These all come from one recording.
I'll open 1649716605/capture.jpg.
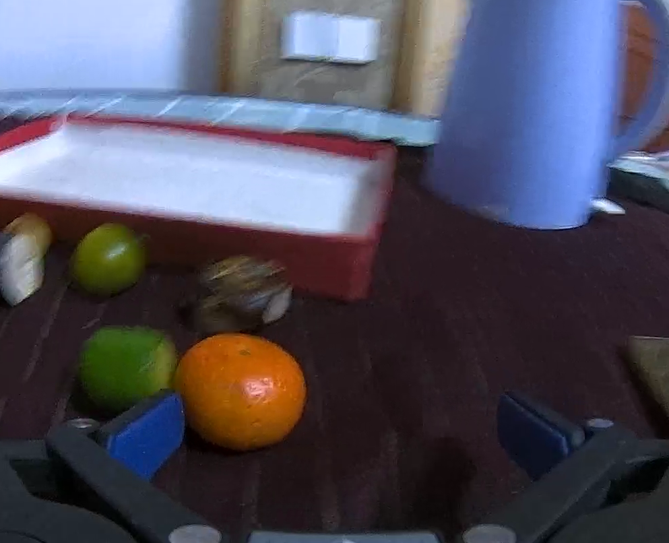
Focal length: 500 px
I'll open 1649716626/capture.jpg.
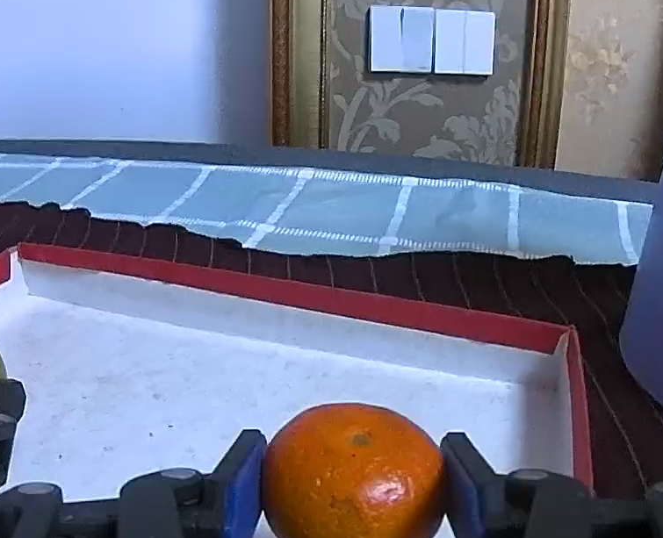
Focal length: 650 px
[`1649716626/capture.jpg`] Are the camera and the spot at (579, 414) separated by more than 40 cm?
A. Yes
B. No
B
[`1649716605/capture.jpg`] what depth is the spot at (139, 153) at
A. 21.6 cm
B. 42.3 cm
B
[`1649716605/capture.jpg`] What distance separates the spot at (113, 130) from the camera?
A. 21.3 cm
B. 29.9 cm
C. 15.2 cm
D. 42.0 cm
D
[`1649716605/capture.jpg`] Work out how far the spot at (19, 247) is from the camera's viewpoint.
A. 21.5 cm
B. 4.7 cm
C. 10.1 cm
A
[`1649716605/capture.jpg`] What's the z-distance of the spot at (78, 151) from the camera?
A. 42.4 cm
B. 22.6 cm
A
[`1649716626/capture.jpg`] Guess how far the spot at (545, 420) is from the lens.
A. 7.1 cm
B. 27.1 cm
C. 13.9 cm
B
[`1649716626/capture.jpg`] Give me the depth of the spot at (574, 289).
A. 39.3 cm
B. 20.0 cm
A
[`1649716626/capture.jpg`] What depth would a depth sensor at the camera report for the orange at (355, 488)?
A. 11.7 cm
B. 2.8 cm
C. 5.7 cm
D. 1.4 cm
A
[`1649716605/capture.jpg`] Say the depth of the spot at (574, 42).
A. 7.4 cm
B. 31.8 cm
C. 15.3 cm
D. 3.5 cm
B
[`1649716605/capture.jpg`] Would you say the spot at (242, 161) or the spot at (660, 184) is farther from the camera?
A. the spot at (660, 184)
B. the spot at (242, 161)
A
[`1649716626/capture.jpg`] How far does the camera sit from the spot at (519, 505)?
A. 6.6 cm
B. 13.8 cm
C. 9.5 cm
C
